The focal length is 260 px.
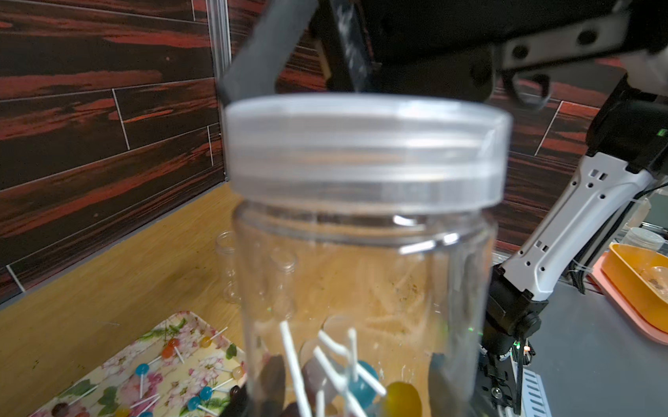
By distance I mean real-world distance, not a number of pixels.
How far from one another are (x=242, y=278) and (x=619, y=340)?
2.518ft

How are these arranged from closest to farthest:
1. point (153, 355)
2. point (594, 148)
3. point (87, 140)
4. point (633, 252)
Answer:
1. point (594, 148)
2. point (153, 355)
3. point (87, 140)
4. point (633, 252)

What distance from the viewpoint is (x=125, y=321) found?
0.43 metres

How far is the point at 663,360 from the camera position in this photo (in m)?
0.46

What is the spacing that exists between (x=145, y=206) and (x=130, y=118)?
180 millimetres

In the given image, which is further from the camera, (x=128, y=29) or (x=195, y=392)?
(x=128, y=29)

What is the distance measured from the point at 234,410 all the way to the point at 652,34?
6.53 inches

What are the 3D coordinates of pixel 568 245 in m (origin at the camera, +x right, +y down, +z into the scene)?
(0.310, 0.045, 0.327)

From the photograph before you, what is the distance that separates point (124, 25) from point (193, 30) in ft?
0.52

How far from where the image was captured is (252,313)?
82 millimetres

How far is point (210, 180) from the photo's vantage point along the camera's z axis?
2.634 ft

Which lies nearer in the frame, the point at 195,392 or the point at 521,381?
the point at 195,392

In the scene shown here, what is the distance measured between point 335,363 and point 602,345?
70.4 centimetres

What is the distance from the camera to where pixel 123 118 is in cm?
54.6

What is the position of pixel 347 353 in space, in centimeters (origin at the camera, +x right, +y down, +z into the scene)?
(0.3, 3.3, 6.2)

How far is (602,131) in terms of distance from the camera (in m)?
0.31

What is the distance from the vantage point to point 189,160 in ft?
2.36

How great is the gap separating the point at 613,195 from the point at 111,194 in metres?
0.82

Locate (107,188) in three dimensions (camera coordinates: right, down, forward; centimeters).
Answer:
(-43.7, -3.4, 54.8)

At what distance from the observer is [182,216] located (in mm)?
670

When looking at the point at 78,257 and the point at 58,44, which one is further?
the point at 78,257

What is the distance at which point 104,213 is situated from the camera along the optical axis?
1.819 feet

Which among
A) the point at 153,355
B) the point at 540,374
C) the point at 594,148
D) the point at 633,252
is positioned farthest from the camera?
the point at 633,252
